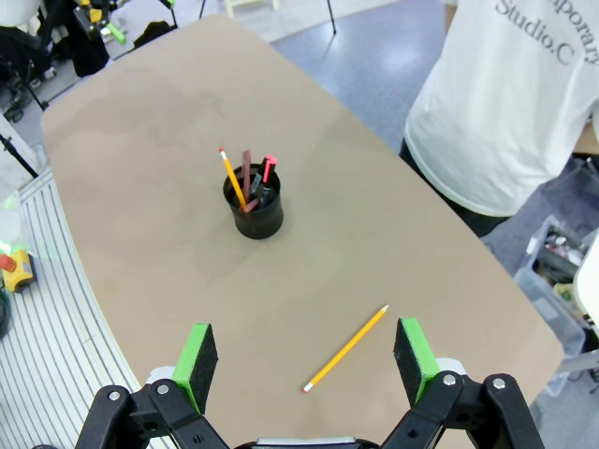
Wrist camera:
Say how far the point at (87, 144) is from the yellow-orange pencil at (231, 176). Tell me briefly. roughly 427 mm
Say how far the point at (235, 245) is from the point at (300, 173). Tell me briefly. roughly 175 mm
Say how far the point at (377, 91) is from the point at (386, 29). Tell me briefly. roughly 823 mm
